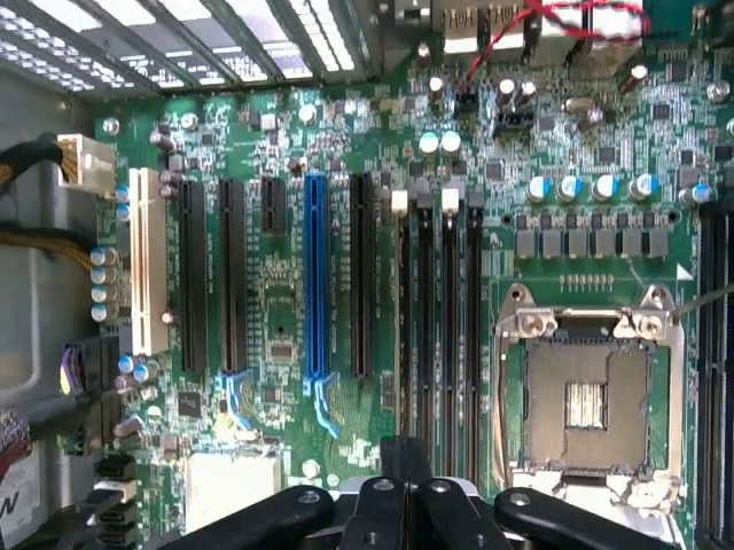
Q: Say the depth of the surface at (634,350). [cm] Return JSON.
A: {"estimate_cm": 18.8}
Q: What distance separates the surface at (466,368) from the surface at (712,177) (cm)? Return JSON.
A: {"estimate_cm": 12.8}
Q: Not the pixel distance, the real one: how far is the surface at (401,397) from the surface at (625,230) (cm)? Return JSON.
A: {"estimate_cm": 11.6}
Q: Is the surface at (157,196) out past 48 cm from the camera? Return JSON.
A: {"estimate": false}
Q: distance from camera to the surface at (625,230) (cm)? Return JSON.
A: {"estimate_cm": 18.3}
